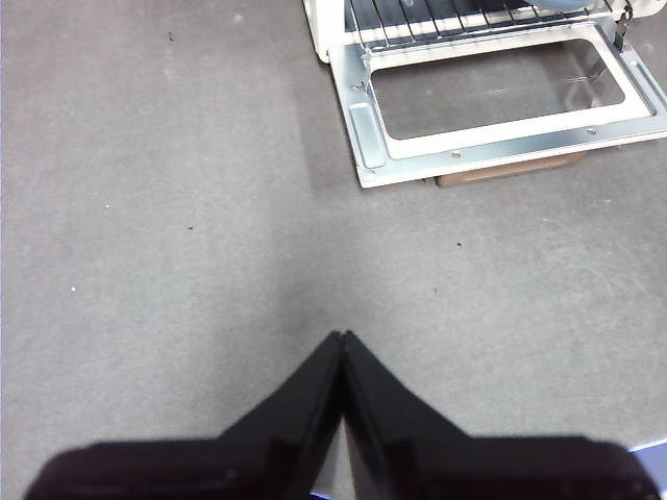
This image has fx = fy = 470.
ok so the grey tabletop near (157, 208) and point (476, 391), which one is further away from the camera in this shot grey tabletop near (157, 208)
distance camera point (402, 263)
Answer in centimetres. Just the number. 40.3
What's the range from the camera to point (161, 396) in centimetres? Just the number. 35.7
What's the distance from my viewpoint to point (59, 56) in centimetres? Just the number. 50.8
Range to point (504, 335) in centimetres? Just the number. 37.5
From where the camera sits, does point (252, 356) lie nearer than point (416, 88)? yes
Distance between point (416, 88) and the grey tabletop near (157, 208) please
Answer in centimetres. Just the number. 28.2
